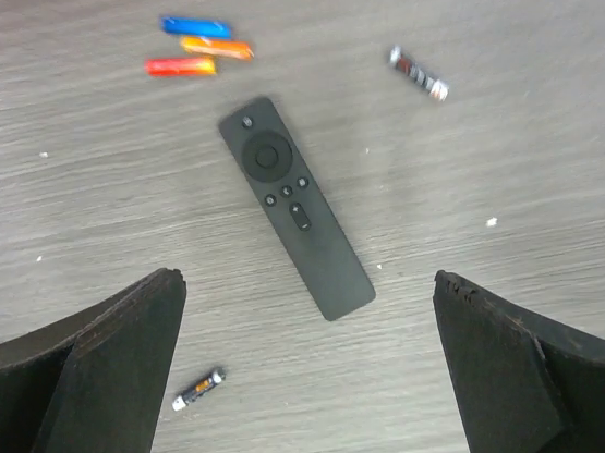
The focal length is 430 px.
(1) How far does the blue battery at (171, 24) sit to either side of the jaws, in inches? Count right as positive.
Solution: -3.4
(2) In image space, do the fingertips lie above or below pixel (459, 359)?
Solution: above
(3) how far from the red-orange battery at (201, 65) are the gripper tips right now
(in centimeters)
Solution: 18.2
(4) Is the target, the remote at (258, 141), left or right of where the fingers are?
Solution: left
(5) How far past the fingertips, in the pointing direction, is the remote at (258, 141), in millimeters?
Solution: 135
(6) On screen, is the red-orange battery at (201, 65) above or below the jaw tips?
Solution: above
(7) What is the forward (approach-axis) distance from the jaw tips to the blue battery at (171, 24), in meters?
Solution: 0.185
